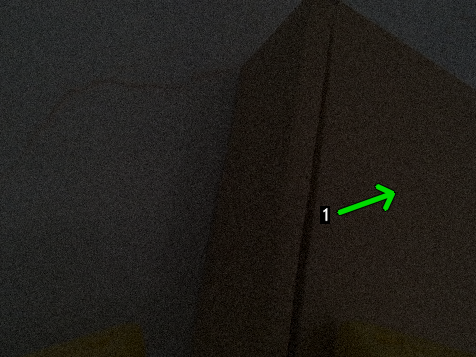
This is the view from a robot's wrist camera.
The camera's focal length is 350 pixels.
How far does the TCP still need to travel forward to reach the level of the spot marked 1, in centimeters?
3.4
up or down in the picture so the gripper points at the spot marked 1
up
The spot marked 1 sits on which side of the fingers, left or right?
right
